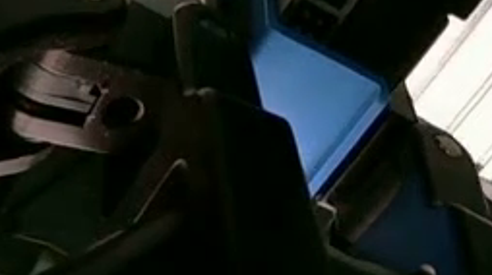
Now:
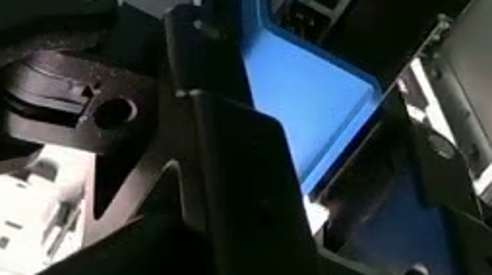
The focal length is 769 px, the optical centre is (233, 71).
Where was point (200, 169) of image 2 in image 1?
on the gripper
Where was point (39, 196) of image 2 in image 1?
out of view
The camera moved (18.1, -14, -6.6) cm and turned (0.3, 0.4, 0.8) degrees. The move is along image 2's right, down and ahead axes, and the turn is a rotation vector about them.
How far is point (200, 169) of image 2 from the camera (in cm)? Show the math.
Same point in image 1: it moves with the camera, so can't triangulate
Depth ≈ 8.7 cm
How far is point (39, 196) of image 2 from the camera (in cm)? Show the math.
Same point in image 1: out of view, so can't triangulate
Depth ≈ 54.2 cm
